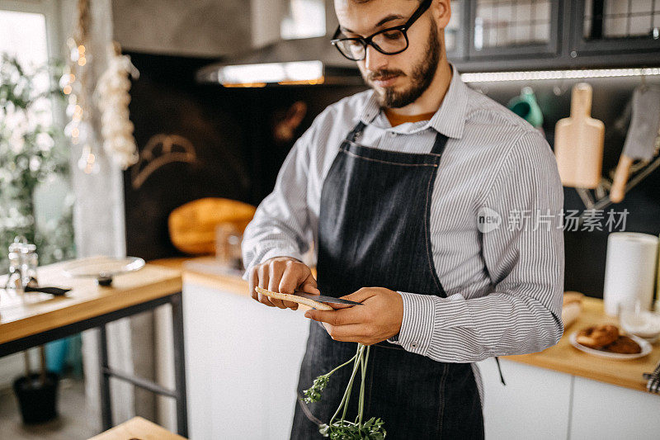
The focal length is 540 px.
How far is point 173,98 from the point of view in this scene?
97.9 inches

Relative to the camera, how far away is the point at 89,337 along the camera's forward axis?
2.48m

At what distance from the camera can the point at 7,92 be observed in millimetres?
2436

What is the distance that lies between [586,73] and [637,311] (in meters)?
0.82

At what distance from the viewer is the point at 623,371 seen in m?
1.41

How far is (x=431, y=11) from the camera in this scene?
3.52 feet

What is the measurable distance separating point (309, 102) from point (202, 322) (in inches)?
46.8

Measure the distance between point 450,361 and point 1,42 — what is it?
8.67 ft

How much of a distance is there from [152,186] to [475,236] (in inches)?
69.2

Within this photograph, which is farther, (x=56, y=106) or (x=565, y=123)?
(x=56, y=106)

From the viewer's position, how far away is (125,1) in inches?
88.2

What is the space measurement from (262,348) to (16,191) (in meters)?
1.54

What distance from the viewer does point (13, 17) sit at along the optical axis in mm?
2600

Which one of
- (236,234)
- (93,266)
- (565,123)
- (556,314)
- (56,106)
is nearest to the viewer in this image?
(556,314)

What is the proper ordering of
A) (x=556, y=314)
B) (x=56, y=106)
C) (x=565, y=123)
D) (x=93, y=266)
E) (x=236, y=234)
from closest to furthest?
(x=556, y=314) < (x=93, y=266) < (x=565, y=123) < (x=236, y=234) < (x=56, y=106)

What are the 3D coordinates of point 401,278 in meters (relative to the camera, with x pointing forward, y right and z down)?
(1.10, 0.15, 0.12)

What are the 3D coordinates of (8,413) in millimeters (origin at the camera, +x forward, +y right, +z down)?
(2701, -1617, 975)

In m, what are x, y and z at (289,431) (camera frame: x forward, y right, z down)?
(2.01, -0.15, 0.79)

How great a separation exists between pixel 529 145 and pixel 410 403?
567mm

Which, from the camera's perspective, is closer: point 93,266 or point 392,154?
point 392,154

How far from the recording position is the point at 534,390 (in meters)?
1.54

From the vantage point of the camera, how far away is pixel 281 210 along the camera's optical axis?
1351mm

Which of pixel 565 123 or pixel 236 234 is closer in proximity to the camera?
pixel 565 123
